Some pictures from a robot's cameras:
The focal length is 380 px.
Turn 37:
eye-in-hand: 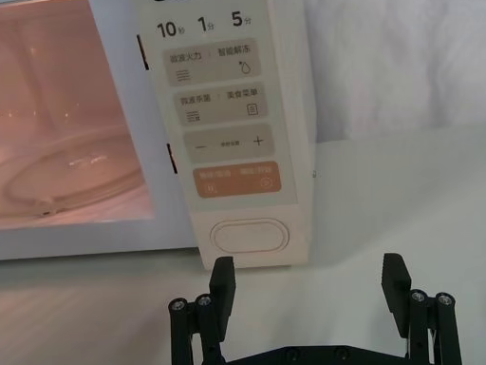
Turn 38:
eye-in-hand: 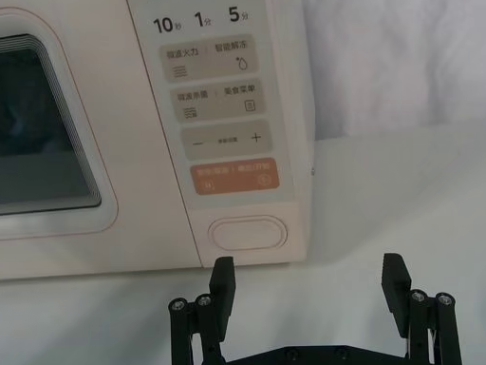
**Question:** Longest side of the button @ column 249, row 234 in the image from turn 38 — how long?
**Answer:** About 5.4 cm.

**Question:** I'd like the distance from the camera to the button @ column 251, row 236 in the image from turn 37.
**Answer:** The camera is 26.7 cm from the button @ column 251, row 236 in the image from turn 37.

